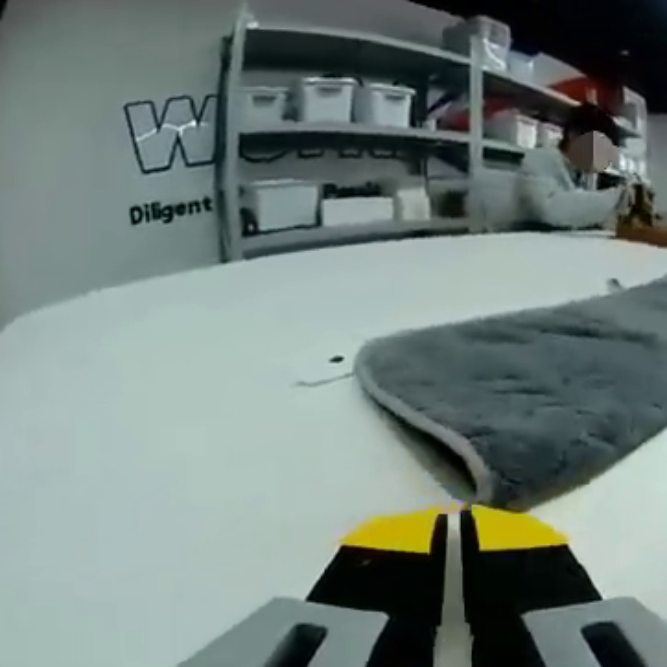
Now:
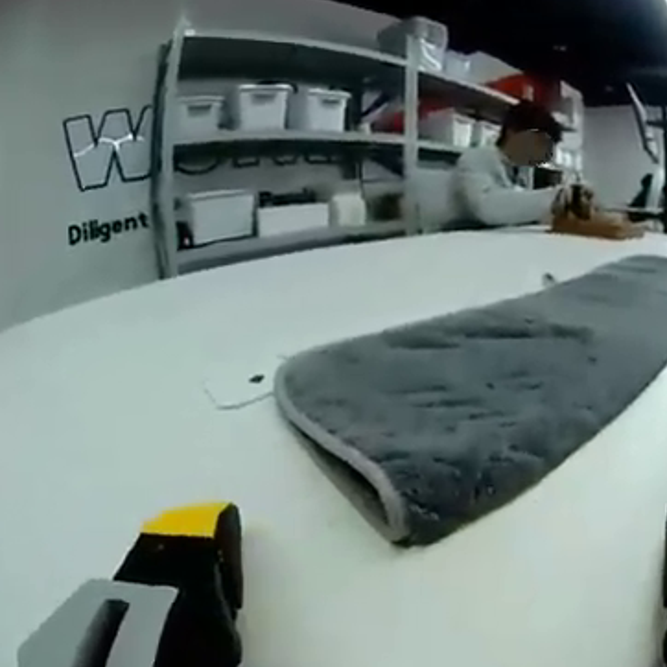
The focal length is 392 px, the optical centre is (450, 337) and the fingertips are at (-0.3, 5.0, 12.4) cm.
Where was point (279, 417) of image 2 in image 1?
[361, 396]
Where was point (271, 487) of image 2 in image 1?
[357, 459]
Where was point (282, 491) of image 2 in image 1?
[368, 463]
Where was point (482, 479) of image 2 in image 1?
[563, 460]
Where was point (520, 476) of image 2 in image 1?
[597, 459]
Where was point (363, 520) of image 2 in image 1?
[446, 492]
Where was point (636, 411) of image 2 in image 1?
out of view
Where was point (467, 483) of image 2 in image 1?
[549, 462]
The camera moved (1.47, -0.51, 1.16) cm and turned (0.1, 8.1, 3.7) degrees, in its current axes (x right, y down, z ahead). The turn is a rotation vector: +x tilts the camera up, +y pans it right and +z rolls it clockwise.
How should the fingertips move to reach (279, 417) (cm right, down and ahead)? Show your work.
Same point in image 1: (361, 396)
Lens distortion: too large to triangulate
Depth by eye ~ 19.4 cm
Right of the camera ~ -9.2 cm
Down from the camera ~ 4.3 cm
From the fingertips = (right, down, depth) - fingertips = (-9.2, 4.3, 19.4) - (-0.3, 5.0, 12.4) = (-8.9, -0.7, 7.0) cm
Between the fingers? no
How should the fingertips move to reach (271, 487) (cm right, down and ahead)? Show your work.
Same point in image 1: (357, 459)
Lens distortion: too large to triangulate
Depth by eye ~ 14.3 cm
Right of the camera ~ -7.5 cm
Down from the camera ~ 6.3 cm
From the fingertips = (right, down, depth) - fingertips = (-7.5, 6.3, 14.3) - (-0.3, 5.0, 12.4) = (-7.2, 1.3, 1.9) cm
Between the fingers? no
